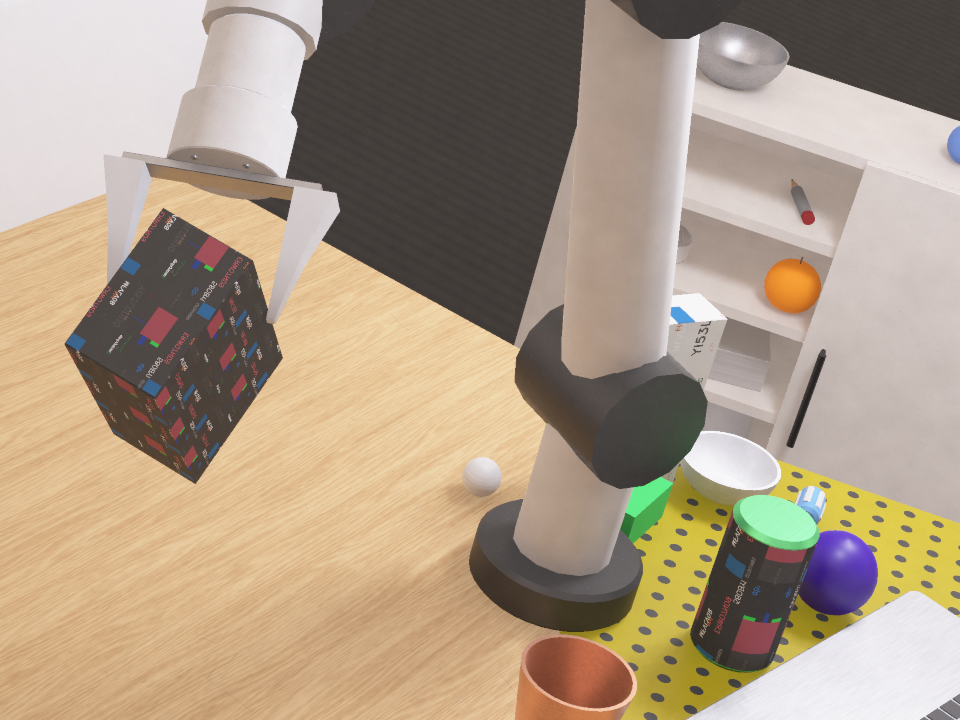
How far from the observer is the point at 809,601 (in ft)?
6.132

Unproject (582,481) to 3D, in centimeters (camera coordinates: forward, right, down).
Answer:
(174.7, 7.5, 8.9)

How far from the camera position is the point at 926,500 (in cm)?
331.7

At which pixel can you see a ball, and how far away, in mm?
[839, 574], 1849 mm

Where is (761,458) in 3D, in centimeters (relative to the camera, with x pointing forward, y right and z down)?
(202.5, 23.8, 8.3)

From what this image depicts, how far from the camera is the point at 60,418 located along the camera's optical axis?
187.1 cm

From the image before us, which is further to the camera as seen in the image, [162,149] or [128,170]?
[162,149]

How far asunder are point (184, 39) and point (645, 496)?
63.8 centimetres

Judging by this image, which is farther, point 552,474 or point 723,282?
point 723,282

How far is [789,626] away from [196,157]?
63.9 cm

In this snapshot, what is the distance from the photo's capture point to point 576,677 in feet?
5.441

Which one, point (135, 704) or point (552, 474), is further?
point (552, 474)

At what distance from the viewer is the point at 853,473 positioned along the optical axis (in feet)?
10.920

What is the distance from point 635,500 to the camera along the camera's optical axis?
1.903m

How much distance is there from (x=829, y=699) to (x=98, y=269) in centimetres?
74.5

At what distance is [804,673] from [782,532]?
12.1 centimetres

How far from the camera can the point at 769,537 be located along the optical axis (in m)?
1.735

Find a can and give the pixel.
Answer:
[754,583]

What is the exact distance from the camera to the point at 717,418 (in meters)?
3.466
